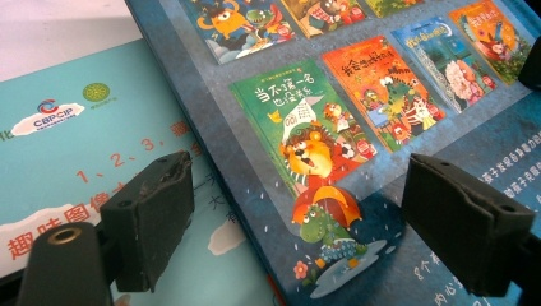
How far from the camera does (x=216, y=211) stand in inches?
5.17

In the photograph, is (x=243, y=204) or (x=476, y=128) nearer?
(x=243, y=204)

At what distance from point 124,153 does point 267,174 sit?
78 mm

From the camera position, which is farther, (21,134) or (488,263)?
(21,134)

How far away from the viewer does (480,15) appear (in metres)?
0.197

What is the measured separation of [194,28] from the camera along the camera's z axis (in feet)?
0.420

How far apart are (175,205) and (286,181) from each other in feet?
0.130

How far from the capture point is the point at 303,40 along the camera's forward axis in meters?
0.147

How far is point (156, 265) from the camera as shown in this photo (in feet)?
0.244

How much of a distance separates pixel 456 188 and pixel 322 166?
46 millimetres

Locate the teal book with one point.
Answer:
(77, 160)

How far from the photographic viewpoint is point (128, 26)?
191 millimetres

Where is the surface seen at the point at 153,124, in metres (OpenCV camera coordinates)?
(-0.062, -0.015, 0.146)

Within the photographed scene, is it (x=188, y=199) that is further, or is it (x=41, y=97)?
(x=41, y=97)

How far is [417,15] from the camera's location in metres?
0.181

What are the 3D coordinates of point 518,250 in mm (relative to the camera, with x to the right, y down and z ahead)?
(60, 24, 67)

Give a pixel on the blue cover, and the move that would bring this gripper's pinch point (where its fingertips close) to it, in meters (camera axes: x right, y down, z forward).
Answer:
[357, 109], offset (0.032, -0.029, 0.019)

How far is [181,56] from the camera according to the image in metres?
0.117

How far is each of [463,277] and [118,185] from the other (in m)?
0.133
